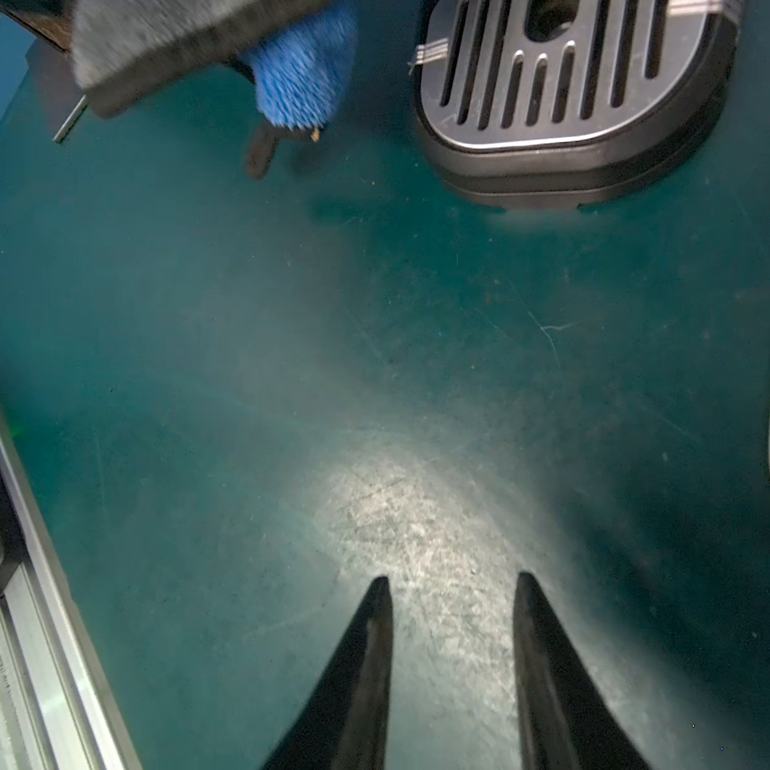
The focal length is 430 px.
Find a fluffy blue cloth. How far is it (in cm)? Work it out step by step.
Pixel: (299, 62)
Edge pixels: (257, 101), (355, 49)
Apparent size = √((355 − 257)² + (101 − 49)²) = 111 px
Real size ≈ 3.9 cm
Depth = focal length × real size / apparent size = 430 × 3.9 / 111 = 15.1 cm
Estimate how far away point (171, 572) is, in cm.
21.1
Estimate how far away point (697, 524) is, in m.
0.129
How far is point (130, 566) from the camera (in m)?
0.224
